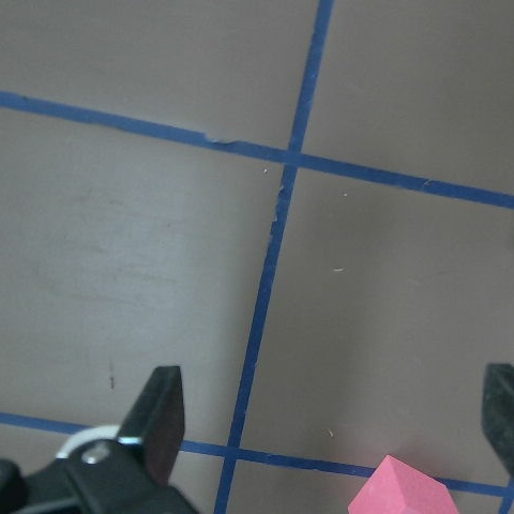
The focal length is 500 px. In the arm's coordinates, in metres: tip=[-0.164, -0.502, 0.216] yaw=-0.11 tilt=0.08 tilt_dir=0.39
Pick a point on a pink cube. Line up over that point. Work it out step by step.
Pink cube: pixel (397, 489)
Going straight down, the gripper lands at: (296, 258)
Offset right in the picture ≈ 0.071 m
Offset up in the picture ≈ -0.169 m
Picture right, in the arm's axes = (cos(yaw), sin(yaw)) = (cos(-0.11), sin(-0.11)) = (0.994, -0.110)
Picture up, in the arm's axes = (-sin(yaw), cos(yaw)) = (0.110, 0.994)
Move = offset right * picture right + offset up * picture up = 0.071 * (0.994, -0.110) + (-0.169) * (0.110, 0.994) = (0.052, -0.176) m
New position = tip + move = (-0.164, -0.502) + (0.052, -0.176) = (-0.112, -0.678) m
Length of the move = sqrt(0.052^2 + (-0.176)^2) = 0.184 m
Lined up before the move (within 0.02 m)? 0.184 >= 0.02, so no
